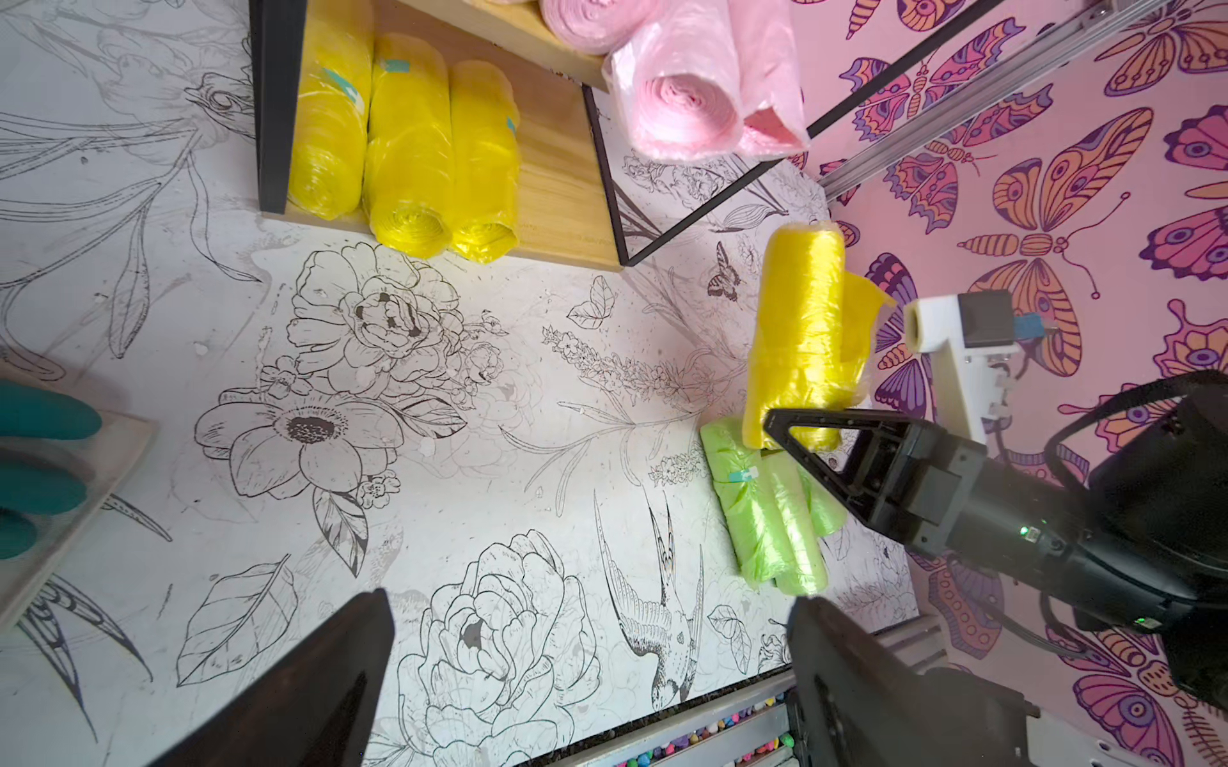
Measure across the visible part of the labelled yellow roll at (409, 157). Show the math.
Physical span ≈ 14.3 cm
Edge pixels: (405, 253), (416, 37)
Span in the image = √((416 - 405)² + (253 - 37)²) = 216 px
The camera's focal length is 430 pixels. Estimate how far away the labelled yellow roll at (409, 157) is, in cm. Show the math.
Distance from the camera = focal length · physical span / span in the image = 430 · 14.3 / 216 = 28.5 cm
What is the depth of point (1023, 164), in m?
0.656
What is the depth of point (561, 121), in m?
0.428
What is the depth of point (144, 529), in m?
0.199
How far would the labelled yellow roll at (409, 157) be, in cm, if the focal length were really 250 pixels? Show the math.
Distance from the camera = focal length · physical span / span in the image = 250 · 14.3 / 216 = 16.6 cm
